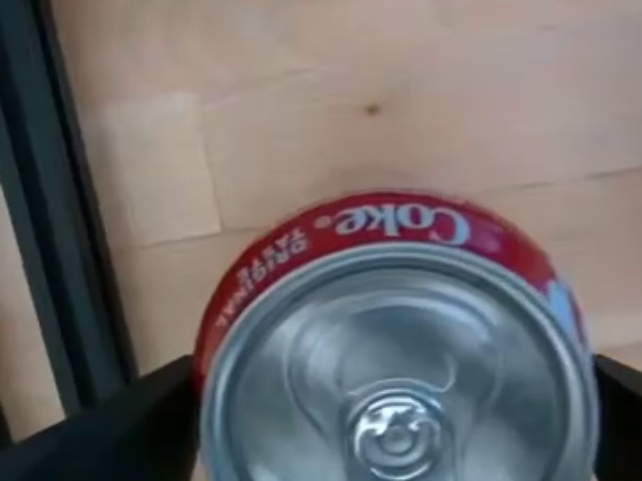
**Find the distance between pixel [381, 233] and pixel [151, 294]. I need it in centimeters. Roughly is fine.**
14

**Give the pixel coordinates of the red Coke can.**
[392, 405]

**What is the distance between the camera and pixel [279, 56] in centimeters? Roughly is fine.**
19

